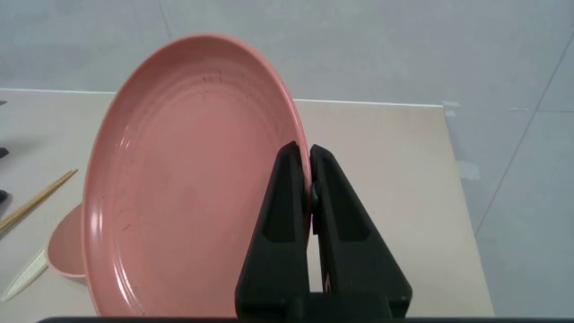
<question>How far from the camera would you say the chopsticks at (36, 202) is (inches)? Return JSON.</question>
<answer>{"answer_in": 19.2}</answer>
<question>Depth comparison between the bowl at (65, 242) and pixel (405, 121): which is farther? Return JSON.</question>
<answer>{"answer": "pixel (405, 121)"}</answer>
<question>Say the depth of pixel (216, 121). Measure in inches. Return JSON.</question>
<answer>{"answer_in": 6.3}</answer>
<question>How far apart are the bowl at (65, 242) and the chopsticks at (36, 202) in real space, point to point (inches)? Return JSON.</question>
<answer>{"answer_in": 8.5}</answer>
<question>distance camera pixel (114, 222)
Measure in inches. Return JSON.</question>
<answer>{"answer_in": 7.2}</answer>
